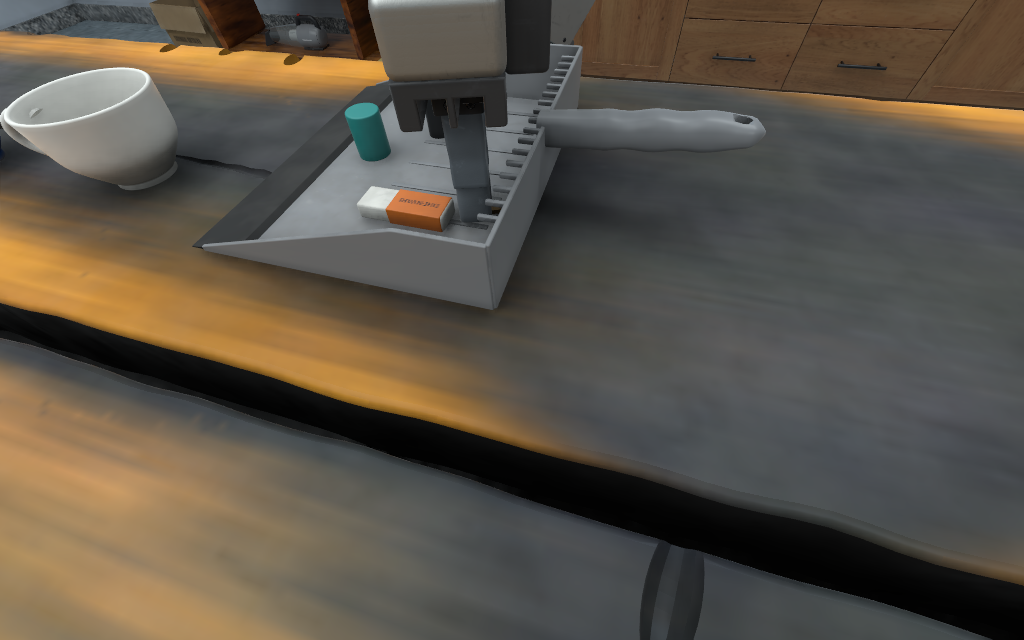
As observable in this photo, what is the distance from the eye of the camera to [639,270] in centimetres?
24.0

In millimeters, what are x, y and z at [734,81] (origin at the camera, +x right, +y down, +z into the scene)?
(981, -1051, 1772)

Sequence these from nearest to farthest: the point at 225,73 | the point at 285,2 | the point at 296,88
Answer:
the point at 296,88 < the point at 225,73 < the point at 285,2

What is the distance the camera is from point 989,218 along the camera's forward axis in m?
0.254

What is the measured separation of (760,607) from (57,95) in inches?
20.58

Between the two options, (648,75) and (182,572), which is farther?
(648,75)

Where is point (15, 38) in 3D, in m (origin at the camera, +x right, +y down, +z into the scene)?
(-0.677, -0.384, 0.548)

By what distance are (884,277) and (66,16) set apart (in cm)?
487.3

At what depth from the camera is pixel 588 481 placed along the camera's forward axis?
0.197 m

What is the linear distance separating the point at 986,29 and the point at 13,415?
8.380 ft

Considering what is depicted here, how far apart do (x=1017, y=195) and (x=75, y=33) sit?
4.697m

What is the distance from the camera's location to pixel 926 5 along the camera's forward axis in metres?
1.432

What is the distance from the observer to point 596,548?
155 millimetres

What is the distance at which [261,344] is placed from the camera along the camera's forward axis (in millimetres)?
220

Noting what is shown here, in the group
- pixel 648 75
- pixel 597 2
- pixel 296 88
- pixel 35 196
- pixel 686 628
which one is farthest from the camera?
pixel 648 75

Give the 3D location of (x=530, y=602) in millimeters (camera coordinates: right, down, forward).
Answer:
(7, 102, 145)

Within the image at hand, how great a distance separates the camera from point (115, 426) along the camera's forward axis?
0.194 m

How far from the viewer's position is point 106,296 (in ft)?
0.810

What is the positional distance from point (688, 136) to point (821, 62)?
2052 mm

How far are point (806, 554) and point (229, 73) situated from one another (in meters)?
0.645

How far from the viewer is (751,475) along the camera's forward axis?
0.168 m

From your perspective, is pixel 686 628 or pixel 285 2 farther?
pixel 285 2
